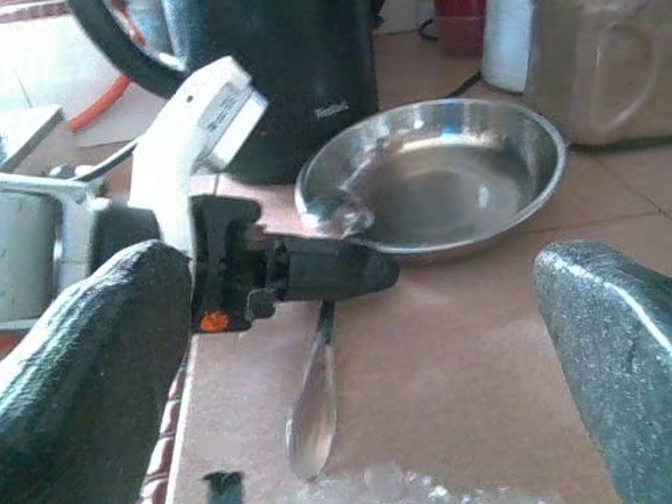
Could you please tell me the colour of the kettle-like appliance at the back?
Black
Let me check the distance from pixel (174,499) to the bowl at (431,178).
25.3 centimetres
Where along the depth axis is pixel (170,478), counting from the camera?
21.6 centimetres
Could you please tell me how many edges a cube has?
Twelve edges
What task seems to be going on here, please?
Possibly handling kitchenware on a counter
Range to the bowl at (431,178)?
36.8 centimetres
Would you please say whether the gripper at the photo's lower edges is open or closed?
It's open.
